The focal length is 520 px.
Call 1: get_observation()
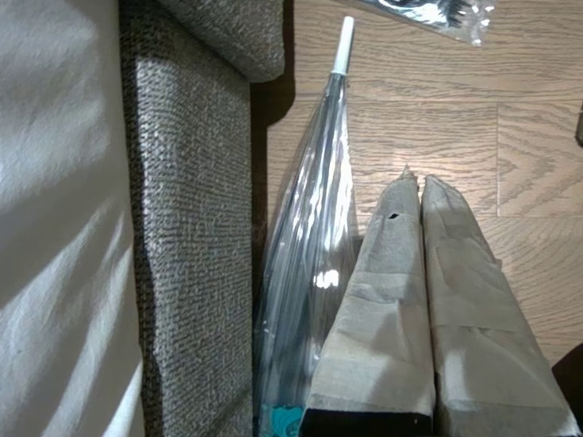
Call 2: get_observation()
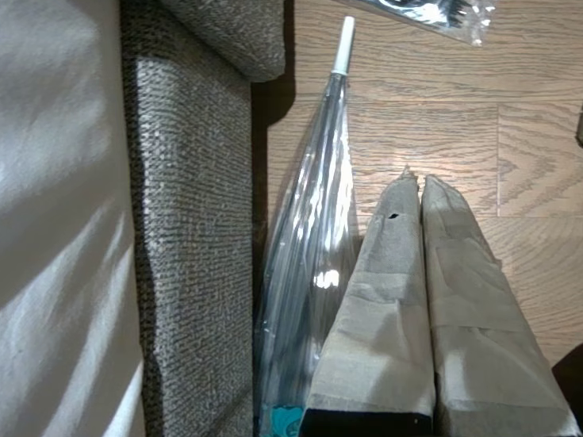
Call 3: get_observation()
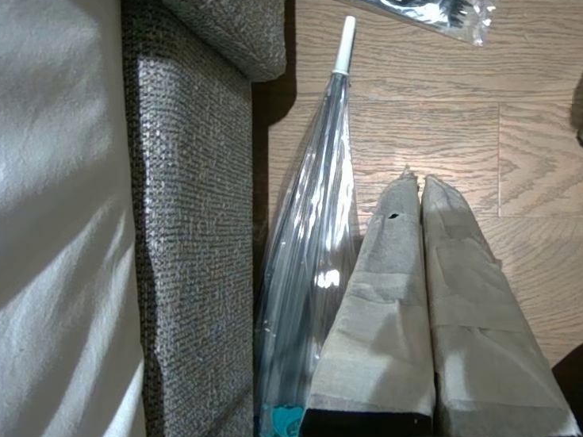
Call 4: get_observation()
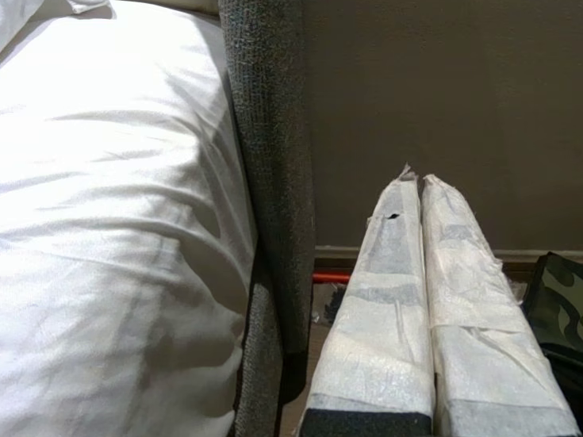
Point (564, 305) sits 0.690 meters from the camera.
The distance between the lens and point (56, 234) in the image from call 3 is 0.219 meters.
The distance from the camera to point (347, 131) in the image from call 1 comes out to 0.595 meters.
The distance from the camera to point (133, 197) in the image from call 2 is 0.298 meters.
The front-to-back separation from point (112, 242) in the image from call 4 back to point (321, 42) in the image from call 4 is 0.402 meters.
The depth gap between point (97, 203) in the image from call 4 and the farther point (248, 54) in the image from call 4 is 0.105 meters.
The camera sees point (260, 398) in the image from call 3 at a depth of 0.535 meters.
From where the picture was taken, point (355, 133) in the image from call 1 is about 0.593 meters away.
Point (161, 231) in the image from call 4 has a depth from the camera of 0.340 meters.
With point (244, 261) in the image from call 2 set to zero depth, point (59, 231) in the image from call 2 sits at -0.243 meters.
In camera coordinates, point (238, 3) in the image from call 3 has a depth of 0.334 meters.
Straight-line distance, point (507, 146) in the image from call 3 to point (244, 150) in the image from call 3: 0.301 meters.
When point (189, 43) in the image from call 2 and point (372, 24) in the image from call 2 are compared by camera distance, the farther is point (372, 24) in the image from call 2.
